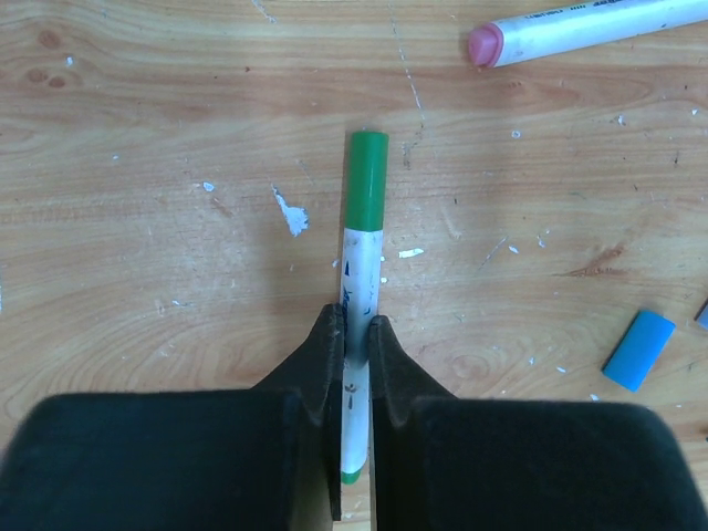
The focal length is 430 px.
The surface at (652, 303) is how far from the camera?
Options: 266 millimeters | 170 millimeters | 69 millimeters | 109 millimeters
170 millimeters

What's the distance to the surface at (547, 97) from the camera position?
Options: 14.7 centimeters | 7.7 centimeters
14.7 centimeters

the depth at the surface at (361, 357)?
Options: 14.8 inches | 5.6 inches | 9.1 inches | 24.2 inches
5.6 inches

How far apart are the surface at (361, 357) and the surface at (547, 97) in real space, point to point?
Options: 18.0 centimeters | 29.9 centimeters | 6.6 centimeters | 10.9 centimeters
10.9 centimeters

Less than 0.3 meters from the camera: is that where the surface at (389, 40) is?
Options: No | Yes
Yes

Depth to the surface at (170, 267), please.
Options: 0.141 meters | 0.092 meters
0.141 meters

